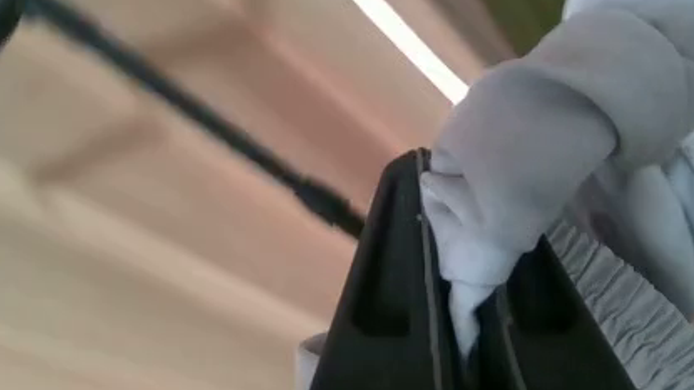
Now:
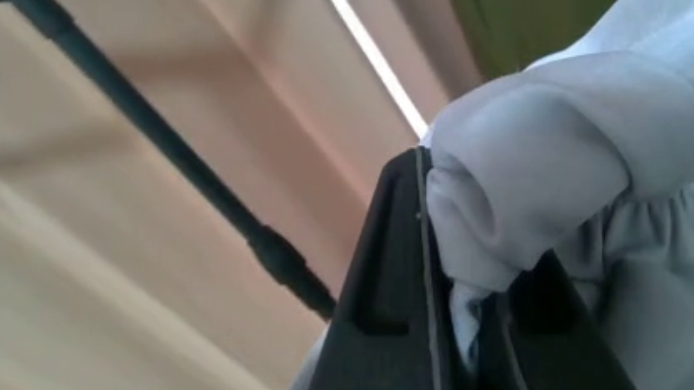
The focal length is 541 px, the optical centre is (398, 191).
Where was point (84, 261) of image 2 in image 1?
[144, 246]
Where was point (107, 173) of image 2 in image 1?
[146, 162]
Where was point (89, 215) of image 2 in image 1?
[139, 203]
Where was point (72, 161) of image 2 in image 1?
[114, 157]
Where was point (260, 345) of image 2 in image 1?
[314, 292]
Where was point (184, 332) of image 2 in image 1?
[245, 292]
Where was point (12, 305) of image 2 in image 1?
[91, 297]
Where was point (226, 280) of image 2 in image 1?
[272, 239]
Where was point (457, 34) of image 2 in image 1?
out of view
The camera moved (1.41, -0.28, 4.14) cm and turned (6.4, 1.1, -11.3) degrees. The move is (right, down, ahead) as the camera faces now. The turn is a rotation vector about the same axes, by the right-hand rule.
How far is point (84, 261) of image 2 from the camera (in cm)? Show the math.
Match in image 1: (144, 246)
Lens distortion: small
Without the rotation = (144, 246) rotated by (-6.4, -1.1, 11.3) degrees = (116, 255)
Disparity in x = 116 - 84 = 32 px
Pixels from centre = 116 - 398 = -282 px
Depth = (focal length * move right - pixels from centre * move ahead) / disparity = (541 * 1.41 - (-282) * 4.14) / 32 = (762.81 - (-1167.48)) / 32 = 1930.29 / 32 = 60.3 cm
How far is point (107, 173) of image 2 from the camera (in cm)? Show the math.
Match in image 1: (146, 162)
Lens distortion: small
Without the rotation = (146, 162) rotated by (-6.4, -1.1, 11.3) degrees = (139, 172)
Disparity in x = 139 - 107 = 32 px
Pixels from centre = 139 - 398 = -259 px
Depth = (focal length * move right - pixels from centre * move ahead) / disparity = (541 * 1.41 - (-259) * 4.14) / 32 = (762.81 - (-1072.26)) / 32 = 1835.07 / 32 = 57.3 cm
